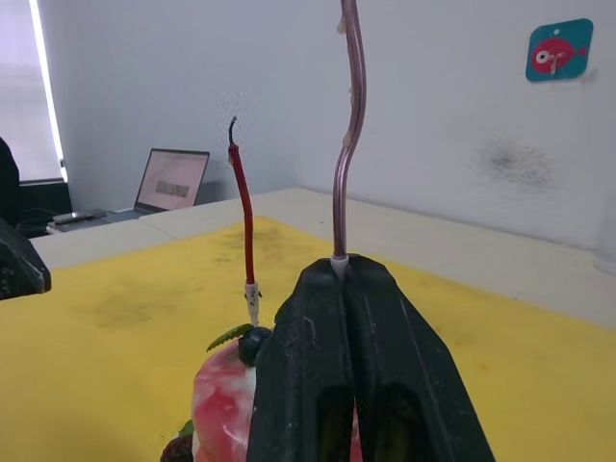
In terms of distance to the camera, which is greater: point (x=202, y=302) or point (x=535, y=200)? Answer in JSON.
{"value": "point (x=535, y=200)"}

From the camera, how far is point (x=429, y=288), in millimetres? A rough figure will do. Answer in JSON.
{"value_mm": 371}

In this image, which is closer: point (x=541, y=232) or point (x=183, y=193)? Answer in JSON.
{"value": "point (x=541, y=232)"}

